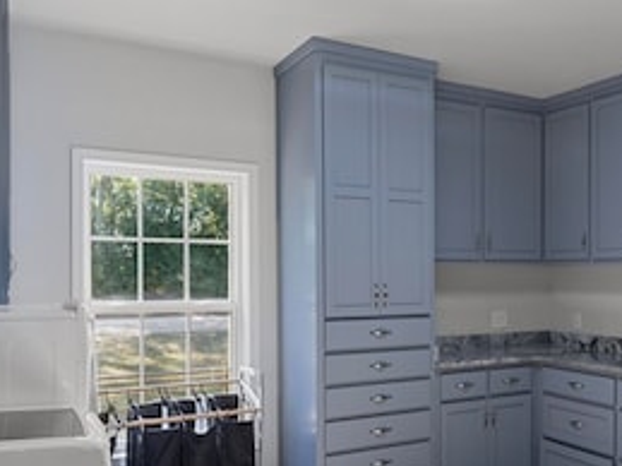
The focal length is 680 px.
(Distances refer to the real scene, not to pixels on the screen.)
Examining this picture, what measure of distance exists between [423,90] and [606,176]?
1233 millimetres

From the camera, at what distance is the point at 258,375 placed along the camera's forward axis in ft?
12.8

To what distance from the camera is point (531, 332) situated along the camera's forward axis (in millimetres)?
4663

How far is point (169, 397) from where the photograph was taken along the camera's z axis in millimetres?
3861

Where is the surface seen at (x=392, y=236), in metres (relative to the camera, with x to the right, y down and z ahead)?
(0.47, 0.02, 3.77)

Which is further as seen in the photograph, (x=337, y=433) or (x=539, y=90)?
(x=539, y=90)

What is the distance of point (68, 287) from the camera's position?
369cm

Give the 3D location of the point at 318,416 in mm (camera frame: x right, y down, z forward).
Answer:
(57, 953, 3572)

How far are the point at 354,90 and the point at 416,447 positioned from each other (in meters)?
1.99

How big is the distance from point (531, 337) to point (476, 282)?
660 millimetres

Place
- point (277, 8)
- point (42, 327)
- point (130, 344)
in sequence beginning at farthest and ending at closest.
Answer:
point (130, 344)
point (277, 8)
point (42, 327)

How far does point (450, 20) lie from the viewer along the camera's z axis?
10.4ft

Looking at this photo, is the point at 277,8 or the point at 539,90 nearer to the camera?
the point at 277,8

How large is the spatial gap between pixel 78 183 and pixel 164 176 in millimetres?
431

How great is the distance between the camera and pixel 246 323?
4.05 metres

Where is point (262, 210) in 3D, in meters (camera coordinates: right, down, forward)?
(-0.24, -0.12, 4.07)

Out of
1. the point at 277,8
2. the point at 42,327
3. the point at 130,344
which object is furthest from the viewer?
the point at 130,344

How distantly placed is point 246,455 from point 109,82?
79.4 inches

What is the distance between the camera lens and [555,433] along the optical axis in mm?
3868

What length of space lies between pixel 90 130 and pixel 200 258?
85 cm

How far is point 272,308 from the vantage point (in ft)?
13.3

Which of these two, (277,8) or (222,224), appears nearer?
(277,8)

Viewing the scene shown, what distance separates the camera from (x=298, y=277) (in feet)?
12.5
